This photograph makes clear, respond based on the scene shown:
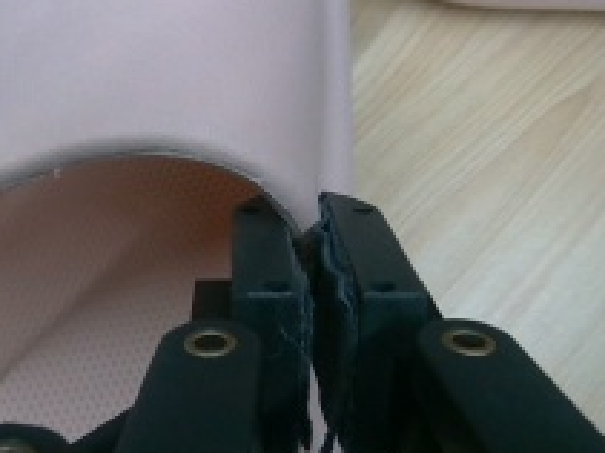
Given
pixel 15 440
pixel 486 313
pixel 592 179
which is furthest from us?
pixel 592 179

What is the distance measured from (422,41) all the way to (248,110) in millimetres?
179

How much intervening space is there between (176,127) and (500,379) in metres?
0.06

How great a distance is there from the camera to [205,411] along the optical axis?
0.07 m

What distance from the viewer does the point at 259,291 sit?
0.281 ft

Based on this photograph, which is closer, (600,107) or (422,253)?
(422,253)

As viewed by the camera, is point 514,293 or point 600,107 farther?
point 600,107

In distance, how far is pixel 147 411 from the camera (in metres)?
0.06

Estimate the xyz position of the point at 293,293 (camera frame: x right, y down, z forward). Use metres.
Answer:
(-0.001, 0.009, 0.086)

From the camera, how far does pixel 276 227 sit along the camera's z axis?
0.11 metres

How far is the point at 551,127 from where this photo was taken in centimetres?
27.3

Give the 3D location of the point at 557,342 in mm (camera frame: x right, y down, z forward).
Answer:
(100, 46, 249)

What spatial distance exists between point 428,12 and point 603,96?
8.4 centimetres

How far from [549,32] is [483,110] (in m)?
0.05

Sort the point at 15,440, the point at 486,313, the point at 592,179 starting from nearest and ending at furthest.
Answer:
the point at 15,440 → the point at 486,313 → the point at 592,179

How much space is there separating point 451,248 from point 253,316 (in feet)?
0.59

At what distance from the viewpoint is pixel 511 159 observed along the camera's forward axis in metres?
0.27

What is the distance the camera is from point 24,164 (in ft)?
0.32

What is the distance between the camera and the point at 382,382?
8.6 centimetres

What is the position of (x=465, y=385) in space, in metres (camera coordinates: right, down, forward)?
(0.018, 0.018, 0.070)

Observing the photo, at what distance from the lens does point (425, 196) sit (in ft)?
0.84

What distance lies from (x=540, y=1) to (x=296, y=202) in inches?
8.28

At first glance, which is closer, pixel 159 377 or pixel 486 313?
pixel 159 377
